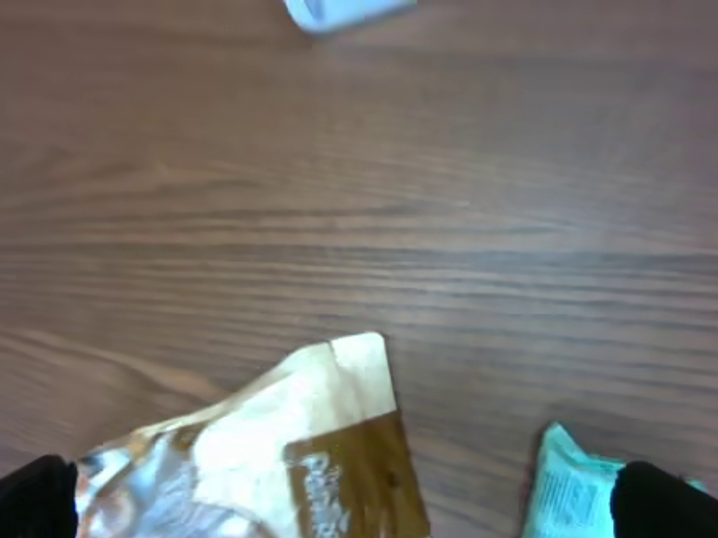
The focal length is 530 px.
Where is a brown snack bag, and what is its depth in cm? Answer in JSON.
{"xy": [251, 496], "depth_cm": 26.2}
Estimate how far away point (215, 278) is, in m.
0.315
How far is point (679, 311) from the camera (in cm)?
26.2
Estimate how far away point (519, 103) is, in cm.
28.8
